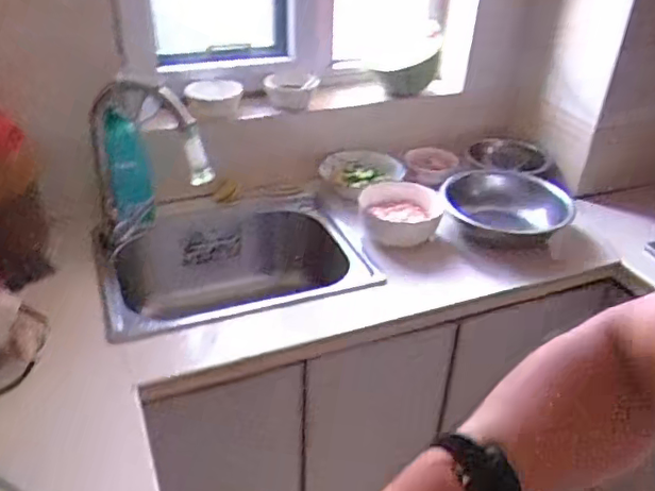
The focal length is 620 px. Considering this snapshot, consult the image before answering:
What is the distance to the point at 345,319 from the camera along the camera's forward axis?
130.5 cm

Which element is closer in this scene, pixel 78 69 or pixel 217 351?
pixel 78 69

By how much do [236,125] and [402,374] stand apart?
733 millimetres

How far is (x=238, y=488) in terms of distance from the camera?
149.8 cm

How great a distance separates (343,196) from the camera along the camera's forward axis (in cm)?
151.7

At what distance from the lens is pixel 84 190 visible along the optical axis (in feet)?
4.26

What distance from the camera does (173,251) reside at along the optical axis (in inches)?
58.28

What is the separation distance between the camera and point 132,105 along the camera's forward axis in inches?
49.19

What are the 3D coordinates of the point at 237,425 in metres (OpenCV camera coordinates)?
(-0.211, 0.424, 1.459)

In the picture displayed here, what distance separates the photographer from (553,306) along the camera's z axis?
139.1 cm

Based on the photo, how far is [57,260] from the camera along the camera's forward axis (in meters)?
1.29

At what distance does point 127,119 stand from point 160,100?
8.6 cm

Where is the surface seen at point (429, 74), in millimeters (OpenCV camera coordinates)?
(260, -437, 1589)

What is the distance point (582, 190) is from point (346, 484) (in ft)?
3.10

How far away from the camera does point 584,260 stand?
1.43 metres

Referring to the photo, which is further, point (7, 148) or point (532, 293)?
point (532, 293)

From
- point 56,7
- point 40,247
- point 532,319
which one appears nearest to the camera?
point 56,7

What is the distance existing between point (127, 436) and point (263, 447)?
13.06 inches

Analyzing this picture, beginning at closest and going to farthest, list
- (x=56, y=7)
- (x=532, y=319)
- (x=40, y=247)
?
(x=56, y=7), (x=40, y=247), (x=532, y=319)

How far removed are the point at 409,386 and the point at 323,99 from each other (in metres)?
0.72

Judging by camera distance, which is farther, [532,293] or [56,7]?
[532,293]

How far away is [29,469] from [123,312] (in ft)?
1.95

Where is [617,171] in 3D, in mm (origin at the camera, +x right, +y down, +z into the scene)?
(729, -186, 1561)
